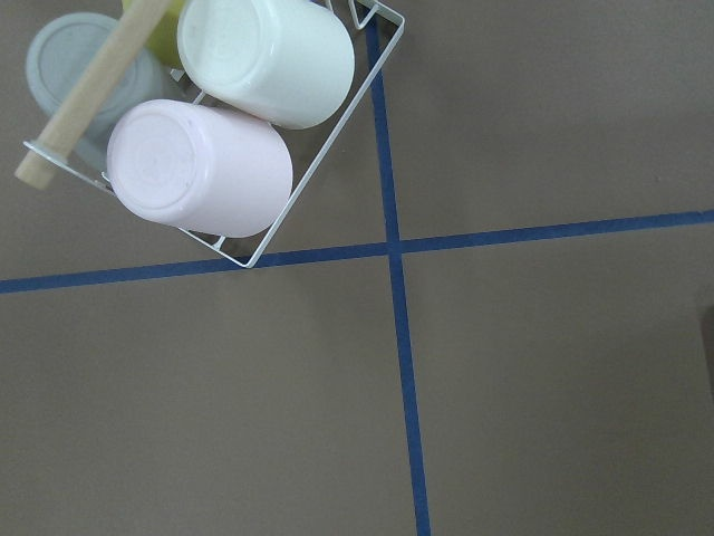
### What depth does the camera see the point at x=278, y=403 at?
~387 mm

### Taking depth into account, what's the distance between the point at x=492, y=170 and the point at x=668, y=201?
~135 mm

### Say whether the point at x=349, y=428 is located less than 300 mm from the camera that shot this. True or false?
false

